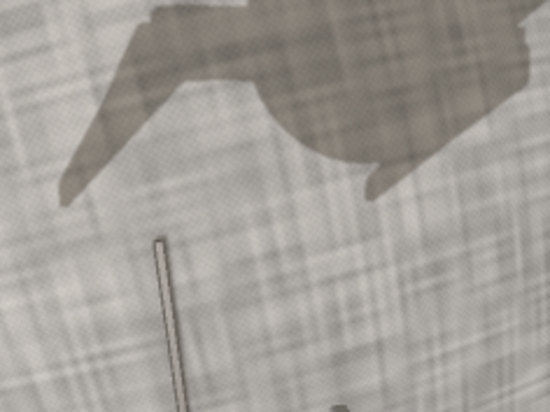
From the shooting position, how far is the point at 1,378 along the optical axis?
168 millimetres

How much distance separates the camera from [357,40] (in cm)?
17.6

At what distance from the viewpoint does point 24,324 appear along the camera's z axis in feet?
0.55

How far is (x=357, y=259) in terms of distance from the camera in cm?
18.8

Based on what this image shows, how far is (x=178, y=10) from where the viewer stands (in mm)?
163

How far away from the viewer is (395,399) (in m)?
0.20

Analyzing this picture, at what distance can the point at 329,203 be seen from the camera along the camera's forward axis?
18.2cm
